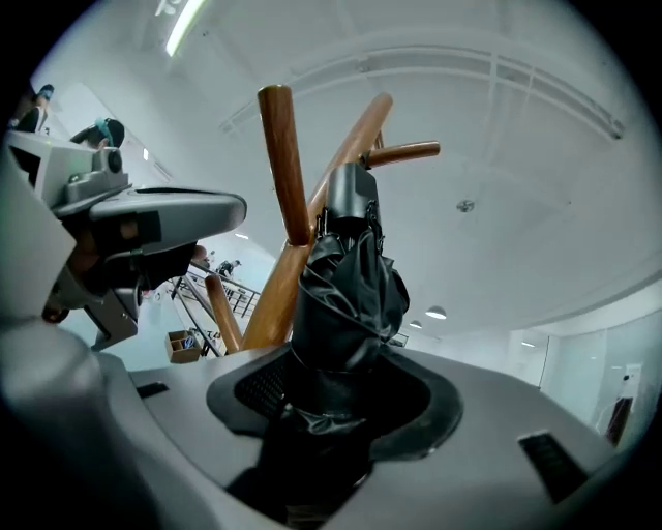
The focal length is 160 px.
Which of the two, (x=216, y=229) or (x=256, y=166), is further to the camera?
(x=256, y=166)

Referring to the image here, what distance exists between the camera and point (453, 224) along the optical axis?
229.9 centimetres

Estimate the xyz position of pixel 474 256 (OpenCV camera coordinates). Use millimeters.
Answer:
(2897, -205, 2530)

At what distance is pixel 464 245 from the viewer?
2503 millimetres

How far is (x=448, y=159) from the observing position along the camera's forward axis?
1.500 metres

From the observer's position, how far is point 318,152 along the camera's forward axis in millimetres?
2256

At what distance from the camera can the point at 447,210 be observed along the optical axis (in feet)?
7.107

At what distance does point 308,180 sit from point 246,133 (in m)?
1.481

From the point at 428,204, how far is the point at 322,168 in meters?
1.946

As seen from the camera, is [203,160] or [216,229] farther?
[203,160]

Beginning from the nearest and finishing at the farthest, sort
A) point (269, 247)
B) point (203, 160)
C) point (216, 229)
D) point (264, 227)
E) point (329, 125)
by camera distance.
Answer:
point (216, 229) → point (329, 125) → point (203, 160) → point (264, 227) → point (269, 247)

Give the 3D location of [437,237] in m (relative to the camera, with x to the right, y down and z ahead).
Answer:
(2.121, -0.577, 2.780)

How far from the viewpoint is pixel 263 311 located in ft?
0.371

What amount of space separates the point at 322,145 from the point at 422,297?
529.8cm

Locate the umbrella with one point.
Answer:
(347,285)

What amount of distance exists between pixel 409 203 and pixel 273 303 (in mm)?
2978

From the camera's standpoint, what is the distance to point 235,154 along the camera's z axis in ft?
8.142

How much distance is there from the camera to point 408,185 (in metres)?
2.186
